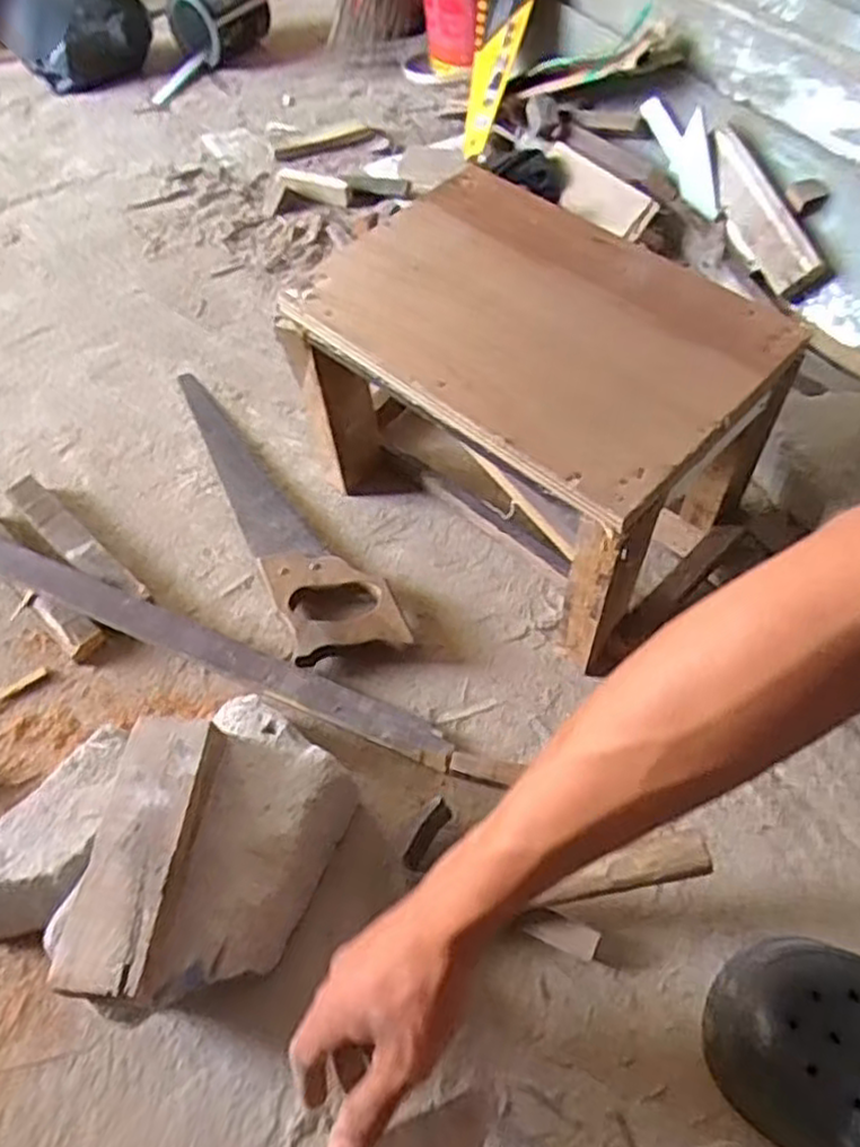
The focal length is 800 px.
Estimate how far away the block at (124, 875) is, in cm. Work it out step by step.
Edges: (181, 719), (81, 998)
Real span ≈ 18.5 cm
Apparent span = √((181 - 81)² + (998 - 719)²) = 296 px
Depth = focal length × real span / apparent span = 800 × 18.5 / 296 = 50.0 cm
